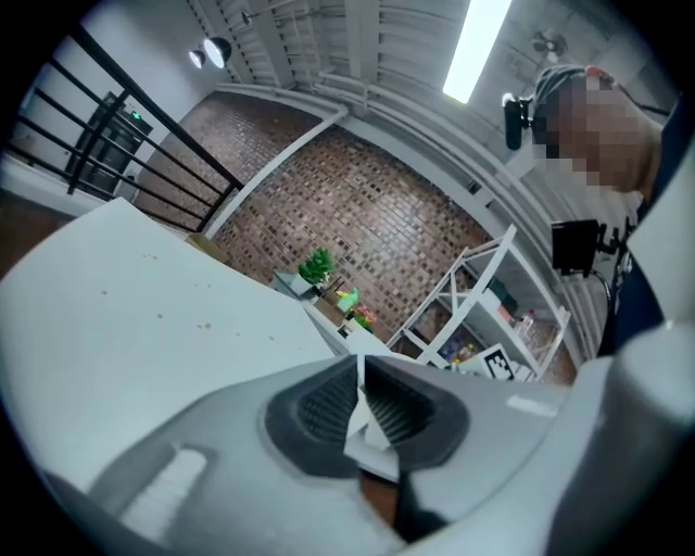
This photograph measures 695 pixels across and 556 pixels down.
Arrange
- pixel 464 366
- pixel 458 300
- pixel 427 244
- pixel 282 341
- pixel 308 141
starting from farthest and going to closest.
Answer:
1. pixel 308 141
2. pixel 427 244
3. pixel 458 300
4. pixel 282 341
5. pixel 464 366

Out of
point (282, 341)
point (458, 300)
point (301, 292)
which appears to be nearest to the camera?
point (282, 341)

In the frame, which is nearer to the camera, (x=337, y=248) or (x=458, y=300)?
(x=458, y=300)

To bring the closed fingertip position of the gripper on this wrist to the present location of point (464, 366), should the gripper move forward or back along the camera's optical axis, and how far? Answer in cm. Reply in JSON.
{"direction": "forward", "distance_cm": 11.0}

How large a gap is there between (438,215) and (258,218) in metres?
1.827

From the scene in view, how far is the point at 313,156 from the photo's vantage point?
1.589m

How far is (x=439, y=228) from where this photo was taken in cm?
143.2

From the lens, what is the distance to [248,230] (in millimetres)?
1520

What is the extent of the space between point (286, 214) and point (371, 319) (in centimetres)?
130.0

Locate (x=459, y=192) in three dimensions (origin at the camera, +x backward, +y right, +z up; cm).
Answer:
(-146.6, 114.5, 87.2)

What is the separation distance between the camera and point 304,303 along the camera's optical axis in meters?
0.834

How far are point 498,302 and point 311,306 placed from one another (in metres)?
1.077

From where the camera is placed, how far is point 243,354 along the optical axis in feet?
0.879

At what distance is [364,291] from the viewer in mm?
1405

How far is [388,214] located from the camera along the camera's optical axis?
1.479 m

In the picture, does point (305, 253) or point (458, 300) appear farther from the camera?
point (305, 253)

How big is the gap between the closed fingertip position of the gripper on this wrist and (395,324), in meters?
1.338

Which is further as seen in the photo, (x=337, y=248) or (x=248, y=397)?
(x=337, y=248)

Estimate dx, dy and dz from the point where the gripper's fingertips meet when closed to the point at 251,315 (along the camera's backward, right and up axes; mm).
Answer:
(-282, -283, -59)

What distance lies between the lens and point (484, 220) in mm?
1407

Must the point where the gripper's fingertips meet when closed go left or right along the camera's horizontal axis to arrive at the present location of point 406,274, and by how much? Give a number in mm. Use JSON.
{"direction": "right", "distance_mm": 463}

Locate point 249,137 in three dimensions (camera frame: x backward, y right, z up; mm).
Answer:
(-1723, -1521, 2000)

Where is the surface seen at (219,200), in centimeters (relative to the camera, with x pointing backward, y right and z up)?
(-138.6, -144.1, 79.5)

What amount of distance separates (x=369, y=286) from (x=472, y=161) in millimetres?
1520

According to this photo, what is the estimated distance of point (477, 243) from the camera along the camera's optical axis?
1.383 m

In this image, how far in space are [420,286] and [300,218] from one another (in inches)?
51.03

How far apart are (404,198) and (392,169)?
1.197ft
